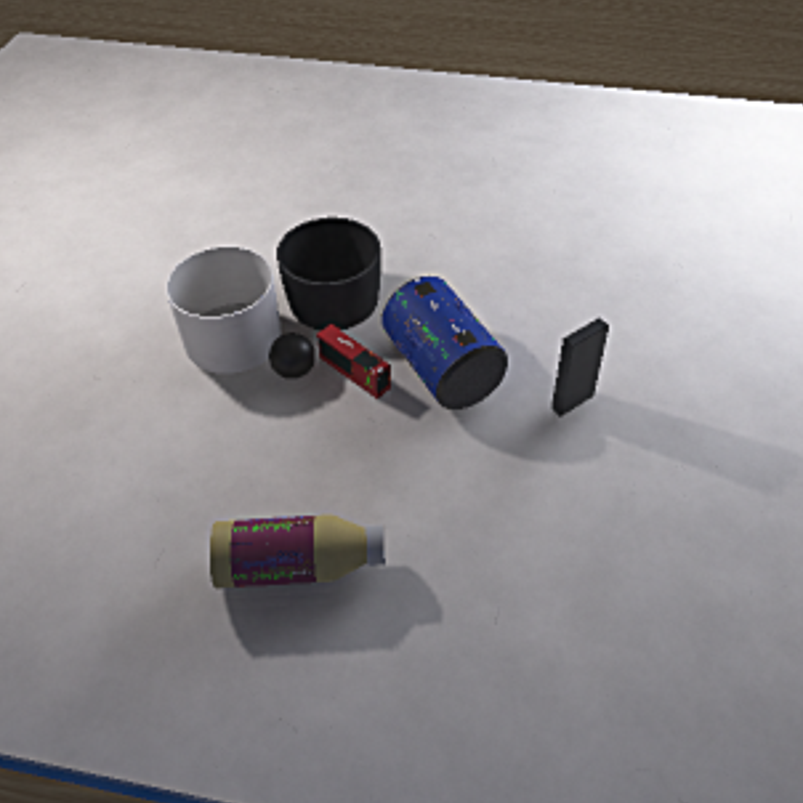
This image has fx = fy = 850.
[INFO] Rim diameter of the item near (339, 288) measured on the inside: 9.4 centimeters
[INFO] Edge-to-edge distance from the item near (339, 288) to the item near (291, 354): 3.2 centimeters
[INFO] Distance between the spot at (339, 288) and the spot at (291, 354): 7.8 centimeters
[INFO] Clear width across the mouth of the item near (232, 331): 9.4 centimeters
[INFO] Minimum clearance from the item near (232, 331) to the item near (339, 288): 1.0 centimeters
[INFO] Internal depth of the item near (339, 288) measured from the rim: 6.2 centimeters
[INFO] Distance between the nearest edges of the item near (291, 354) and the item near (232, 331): 1.0 centimeters
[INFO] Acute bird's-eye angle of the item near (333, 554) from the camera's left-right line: 3°
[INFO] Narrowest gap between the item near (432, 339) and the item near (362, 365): 1.7 centimeters
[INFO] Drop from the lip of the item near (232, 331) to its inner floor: 7.3 centimeters
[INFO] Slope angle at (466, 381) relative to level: 89°
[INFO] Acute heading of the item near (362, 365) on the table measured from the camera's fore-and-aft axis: 46°
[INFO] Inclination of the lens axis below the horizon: 51°
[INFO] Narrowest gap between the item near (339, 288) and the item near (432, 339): 3.3 centimeters
